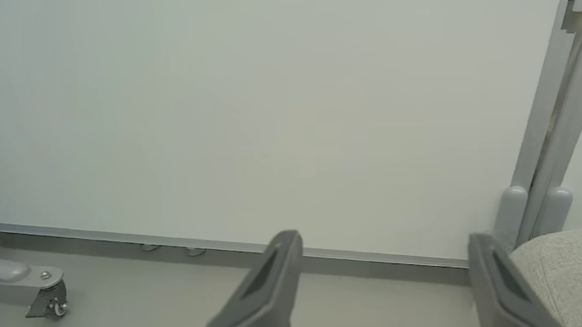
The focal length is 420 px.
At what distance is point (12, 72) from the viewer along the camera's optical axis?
70.1cm

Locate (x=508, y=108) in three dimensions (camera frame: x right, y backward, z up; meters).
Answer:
(0.303, -0.552, 0.079)

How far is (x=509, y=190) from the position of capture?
594 millimetres

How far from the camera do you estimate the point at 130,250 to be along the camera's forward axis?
89.7 centimetres

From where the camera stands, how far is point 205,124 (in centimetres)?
67.0

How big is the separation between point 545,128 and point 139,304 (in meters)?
0.724

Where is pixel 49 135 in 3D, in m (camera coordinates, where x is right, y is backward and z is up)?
(-0.378, -0.742, 0.041)

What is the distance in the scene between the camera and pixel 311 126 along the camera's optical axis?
0.633m

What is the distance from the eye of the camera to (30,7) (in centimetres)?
64.3

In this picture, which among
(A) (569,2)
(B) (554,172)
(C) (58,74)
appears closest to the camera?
(A) (569,2)

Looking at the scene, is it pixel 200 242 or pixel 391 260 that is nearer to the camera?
pixel 391 260

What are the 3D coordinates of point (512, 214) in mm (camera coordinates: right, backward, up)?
(348, -605, -79)

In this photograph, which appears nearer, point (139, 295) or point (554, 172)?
point (554, 172)

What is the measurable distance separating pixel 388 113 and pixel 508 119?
0.559ft

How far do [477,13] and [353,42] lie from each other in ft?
0.529

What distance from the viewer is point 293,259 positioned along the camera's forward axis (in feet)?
0.334

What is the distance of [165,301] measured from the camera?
2.500 feet

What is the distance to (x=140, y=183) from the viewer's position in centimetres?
75.1

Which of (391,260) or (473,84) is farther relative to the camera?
(391,260)

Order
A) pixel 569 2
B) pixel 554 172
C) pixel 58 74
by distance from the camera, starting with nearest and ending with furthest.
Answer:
1. pixel 569 2
2. pixel 554 172
3. pixel 58 74

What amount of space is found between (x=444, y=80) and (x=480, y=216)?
0.237 meters

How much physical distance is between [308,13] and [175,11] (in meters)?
0.176

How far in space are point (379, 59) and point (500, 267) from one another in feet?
1.679
